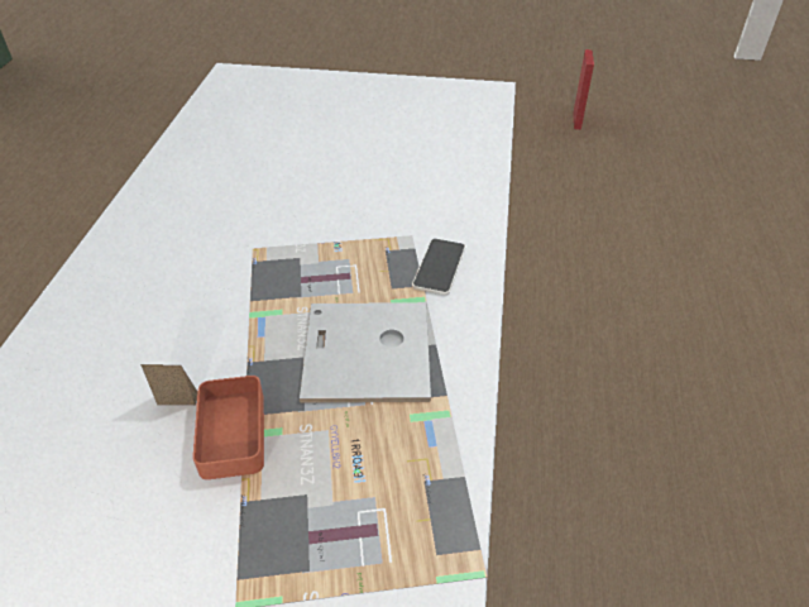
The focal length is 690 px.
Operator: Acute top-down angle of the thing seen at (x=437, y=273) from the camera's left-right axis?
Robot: ~74°.
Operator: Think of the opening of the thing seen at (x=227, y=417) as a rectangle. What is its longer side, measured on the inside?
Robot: ~0.143 metres.
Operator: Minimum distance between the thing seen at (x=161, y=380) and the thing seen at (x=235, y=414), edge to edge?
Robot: ~0.012 metres.
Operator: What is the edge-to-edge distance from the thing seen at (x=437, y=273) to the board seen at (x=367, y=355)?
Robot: ~0.036 metres.
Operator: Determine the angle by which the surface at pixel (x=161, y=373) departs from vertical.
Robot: ~0°.
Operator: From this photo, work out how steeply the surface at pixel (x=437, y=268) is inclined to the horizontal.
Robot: ~0°.
